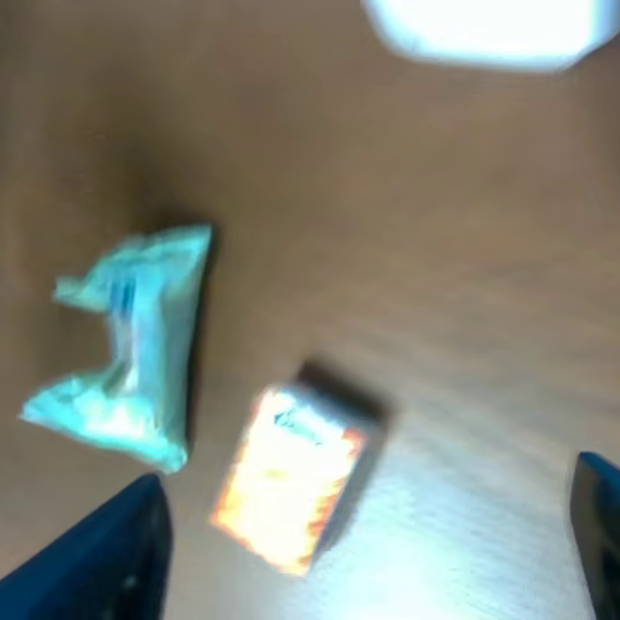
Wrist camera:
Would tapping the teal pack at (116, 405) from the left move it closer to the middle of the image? Yes.
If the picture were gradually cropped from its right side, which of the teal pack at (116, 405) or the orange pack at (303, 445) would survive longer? The teal pack.
